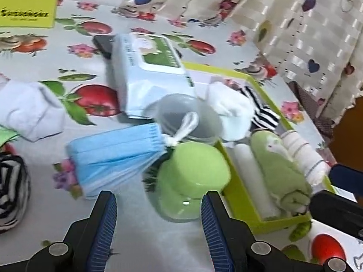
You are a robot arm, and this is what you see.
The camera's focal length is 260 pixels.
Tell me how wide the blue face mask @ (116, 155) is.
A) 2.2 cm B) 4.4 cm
B
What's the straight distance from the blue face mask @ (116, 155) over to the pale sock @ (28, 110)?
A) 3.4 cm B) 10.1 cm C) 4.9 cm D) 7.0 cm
B
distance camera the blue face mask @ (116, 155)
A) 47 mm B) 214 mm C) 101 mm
B
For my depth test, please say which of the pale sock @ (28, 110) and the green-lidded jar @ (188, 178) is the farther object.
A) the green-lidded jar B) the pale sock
B
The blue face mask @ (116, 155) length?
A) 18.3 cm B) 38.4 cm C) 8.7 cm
C
